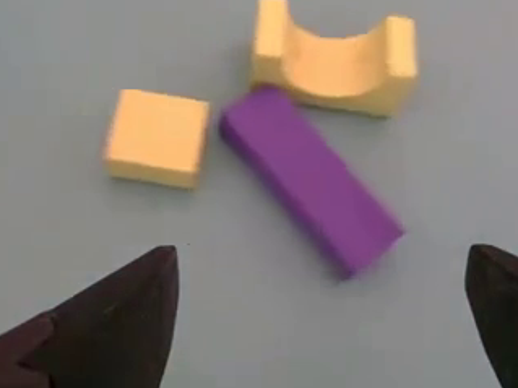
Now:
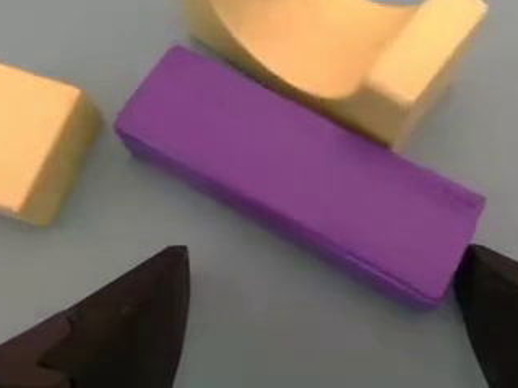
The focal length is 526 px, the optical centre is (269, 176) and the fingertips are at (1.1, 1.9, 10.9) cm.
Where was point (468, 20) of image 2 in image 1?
[409, 30]
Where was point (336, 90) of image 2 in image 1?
[356, 89]
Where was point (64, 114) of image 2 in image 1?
[201, 117]
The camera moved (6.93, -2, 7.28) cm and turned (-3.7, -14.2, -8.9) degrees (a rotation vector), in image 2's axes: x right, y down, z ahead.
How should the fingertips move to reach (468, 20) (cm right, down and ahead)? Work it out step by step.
In image 1: (409, 30)
Lens distortion: small
Corrected for the turn = (409, 30) rotated by (3.7, 14.2, 8.9) degrees = (594, 12)
Disparity in x = 594 − 468 = 126 px
Pixels from centre = 594 − 269 = 325 px
Depth = (focal length × move right − pixels from centre × move ahead) ÷ disparity = (526 × 6.93 − 325 × 7.28) ÷ 126 = (3645.18 − 2366) ÷ 126 = 1279.18 ÷ 126 = 10.2 cm
Right of the camera = (x − centre x) × depth ÷ focal length = (468 − 269) × 10.2 ÷ 526 = 3.9 cm
Down from the camera = (y − centre y) × depth ÷ focal length = (20 − 176) × 10.2 ÷ 526 = -3.0 cm
From the fingertips = (right, down, depth) − fingertips = (3.9, -3.0, 10.2) − (1.1, 1.9, 10.9) = (2.8, -4.9, -0.7) cm
Would closing now pinch that exact spot? no
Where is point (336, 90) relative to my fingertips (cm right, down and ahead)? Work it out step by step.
In image 1: (356, 89)
Lens distortion: small
Corrected for the turn = (356, 89) rotated by (3.7, 14.2, 8.9) degrees = (517, 72)
Disparity in x = 517 − 336 = 181 px
Pixels from centre = 517 − 269 = 248 px
Depth = (focal length × move right − pixels from centre × move ahead) ÷ disparity = (526 × 6.93 − 248 × 7.28) ÷ 181 = (3645.18 − 1805.44) ÷ 181 = 1839.74 ÷ 181 = 10.2 cm
Right of the camera = (x − centre x) × depth ÷ focal length = (336 − 269) × 10.2 ÷ 526 = 1.3 cm
Down from the camera = (y − centre y) × depth ÷ focal length = (90 − 176) × 10.2 ÷ 526 = -1.7 cm
From the fingertips = (right, down, depth) − fingertips = (1.3, -1.7, 10.2) − (1.1, 1.9, 10.9) = (0.2, -3.6, -0.7) cm
Would closing now pinch that exact spot? no
